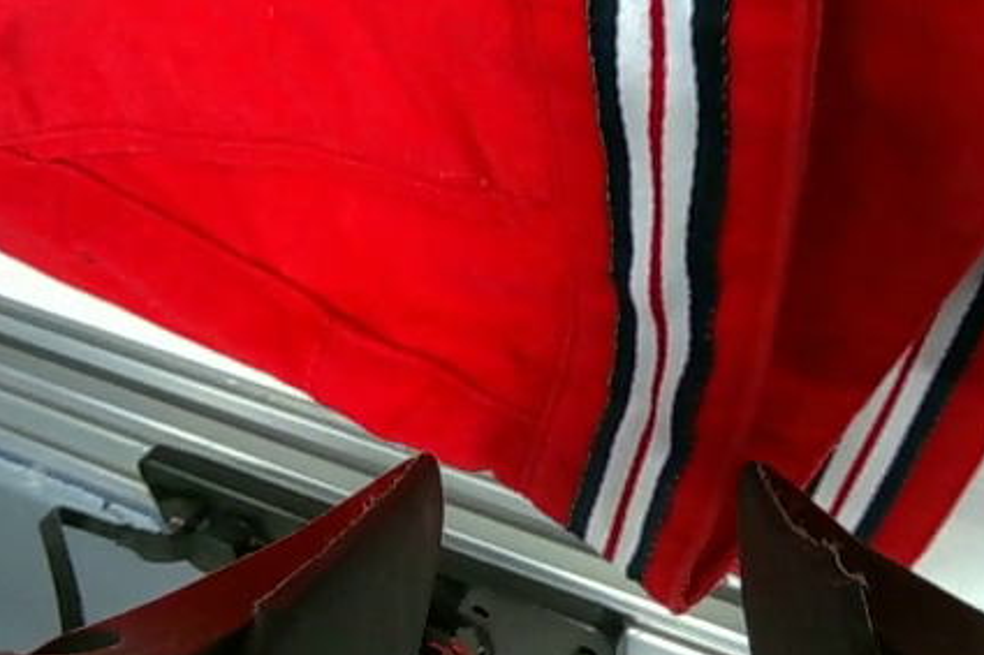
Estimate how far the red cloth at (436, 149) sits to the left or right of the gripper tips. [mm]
Left 30 mm.
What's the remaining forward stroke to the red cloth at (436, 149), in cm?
Roughly 6.0 cm.
